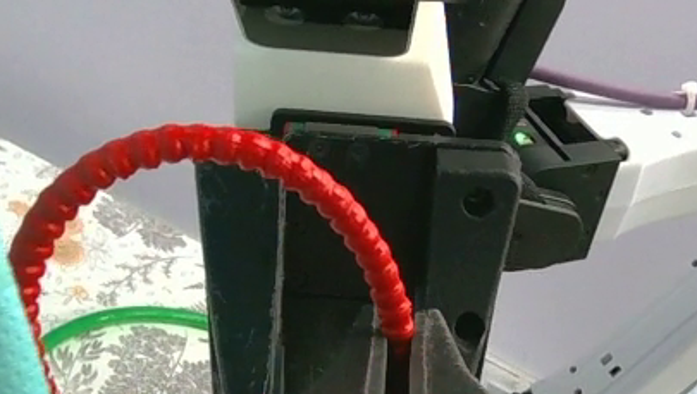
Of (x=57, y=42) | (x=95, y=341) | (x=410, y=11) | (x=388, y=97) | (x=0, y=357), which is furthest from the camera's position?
(x=57, y=42)

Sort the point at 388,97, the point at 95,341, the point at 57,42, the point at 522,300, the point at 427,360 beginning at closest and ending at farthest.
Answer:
1. the point at 427,360
2. the point at 388,97
3. the point at 95,341
4. the point at 57,42
5. the point at 522,300

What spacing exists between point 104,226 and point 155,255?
0.173ft

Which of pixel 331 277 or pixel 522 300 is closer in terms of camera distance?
pixel 331 277

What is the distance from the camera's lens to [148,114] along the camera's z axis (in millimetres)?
771

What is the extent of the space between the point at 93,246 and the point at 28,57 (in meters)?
0.224

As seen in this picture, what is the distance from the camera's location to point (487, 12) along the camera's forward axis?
0.251 metres

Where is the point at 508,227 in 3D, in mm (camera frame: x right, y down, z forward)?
(40, 8, 183)

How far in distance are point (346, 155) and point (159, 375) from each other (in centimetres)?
43.7

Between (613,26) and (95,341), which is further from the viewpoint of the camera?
(613,26)

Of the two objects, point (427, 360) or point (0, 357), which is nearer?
point (0, 357)

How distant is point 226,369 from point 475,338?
0.063 meters

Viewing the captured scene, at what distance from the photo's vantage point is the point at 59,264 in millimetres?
625

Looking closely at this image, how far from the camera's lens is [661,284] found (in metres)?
0.803

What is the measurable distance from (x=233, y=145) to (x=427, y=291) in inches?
3.42

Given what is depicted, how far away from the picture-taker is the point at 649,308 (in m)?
0.472

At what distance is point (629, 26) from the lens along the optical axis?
682mm

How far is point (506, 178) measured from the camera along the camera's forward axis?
18.1cm

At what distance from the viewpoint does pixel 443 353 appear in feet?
0.371

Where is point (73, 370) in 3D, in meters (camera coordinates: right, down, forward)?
(-0.195, 0.124, 0.540)

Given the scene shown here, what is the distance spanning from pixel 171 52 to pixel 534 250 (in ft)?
1.760

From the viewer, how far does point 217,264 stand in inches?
7.26

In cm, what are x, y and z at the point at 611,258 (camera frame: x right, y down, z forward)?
(29.2, 6.8, 79.5)
